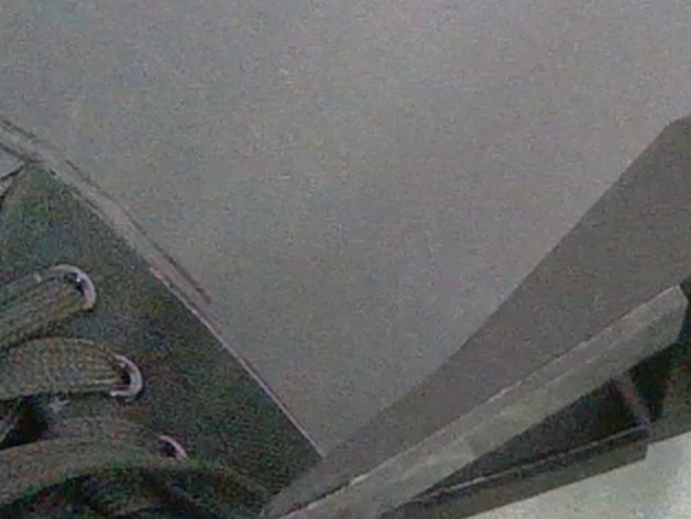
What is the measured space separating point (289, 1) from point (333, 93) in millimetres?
30

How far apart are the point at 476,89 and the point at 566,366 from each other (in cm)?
18.0

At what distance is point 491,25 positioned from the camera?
282 millimetres

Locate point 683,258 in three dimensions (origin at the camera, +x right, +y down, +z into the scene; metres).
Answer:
(0.040, 0.000, 0.097)

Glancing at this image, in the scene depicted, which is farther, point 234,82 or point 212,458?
point 234,82

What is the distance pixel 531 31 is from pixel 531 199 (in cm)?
6.6

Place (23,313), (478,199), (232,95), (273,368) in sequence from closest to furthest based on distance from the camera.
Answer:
(23,313) < (273,368) < (232,95) < (478,199)

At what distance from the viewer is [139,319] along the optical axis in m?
0.156

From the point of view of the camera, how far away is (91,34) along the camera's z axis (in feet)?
0.716

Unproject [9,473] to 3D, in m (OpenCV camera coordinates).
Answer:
(-0.046, 0.030, 0.125)

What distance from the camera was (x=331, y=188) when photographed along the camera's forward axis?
0.229 m

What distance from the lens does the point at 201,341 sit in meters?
0.163

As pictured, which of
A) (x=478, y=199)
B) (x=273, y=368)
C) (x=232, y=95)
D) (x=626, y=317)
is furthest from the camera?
(x=478, y=199)

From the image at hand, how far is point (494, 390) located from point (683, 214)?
0.102ft

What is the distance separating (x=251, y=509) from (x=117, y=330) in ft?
0.127

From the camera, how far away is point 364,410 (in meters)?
0.207

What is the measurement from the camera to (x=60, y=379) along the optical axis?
13.8 cm

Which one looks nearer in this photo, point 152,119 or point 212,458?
point 212,458

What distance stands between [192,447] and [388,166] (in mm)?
115

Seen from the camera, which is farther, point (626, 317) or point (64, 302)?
point (64, 302)

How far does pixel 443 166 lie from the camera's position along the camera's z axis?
9.80 inches

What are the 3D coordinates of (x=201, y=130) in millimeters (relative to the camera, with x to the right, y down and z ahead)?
(-35, -31, 220)

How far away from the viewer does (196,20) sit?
23.3cm
